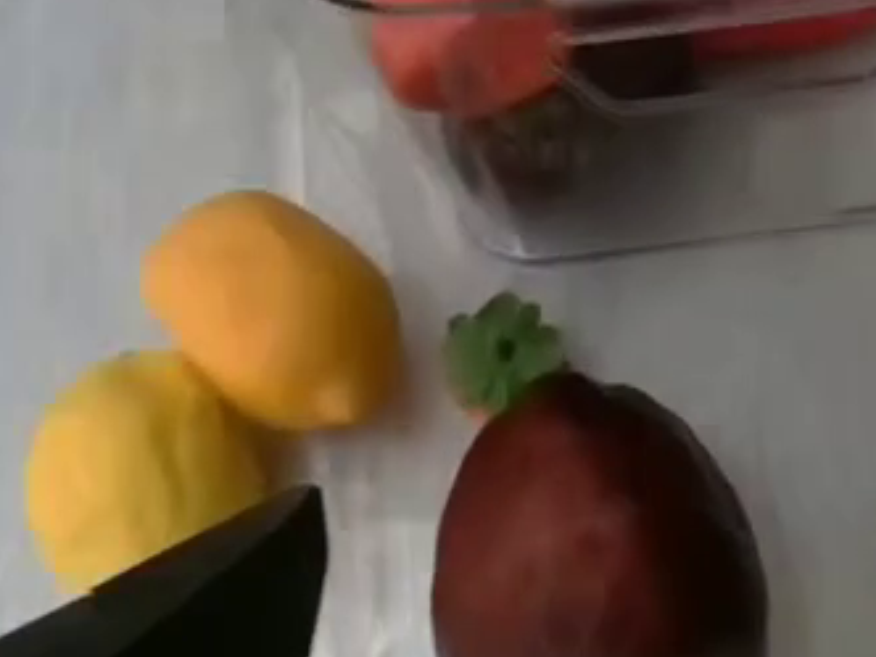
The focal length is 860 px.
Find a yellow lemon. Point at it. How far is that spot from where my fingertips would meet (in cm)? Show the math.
Where the fingertips would meet: at (607, 529), depth ≈ 11.0 cm
Yellow lemon: at (141, 460), depth ≈ 18.4 cm
Forward = object depth − fingertip depth = 18.4 − 11.0 = 7.4 cm
Right of the fingertips ≈ -9.4 cm
Down from the fingertips ≈ -0.2 cm
Distance = √(forward² + right² + down²) = √(7.4² + (-9.4)² + (-0.2)²) = 12.0 cm
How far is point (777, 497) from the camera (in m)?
0.208
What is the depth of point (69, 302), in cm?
25.5
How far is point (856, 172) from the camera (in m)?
0.235
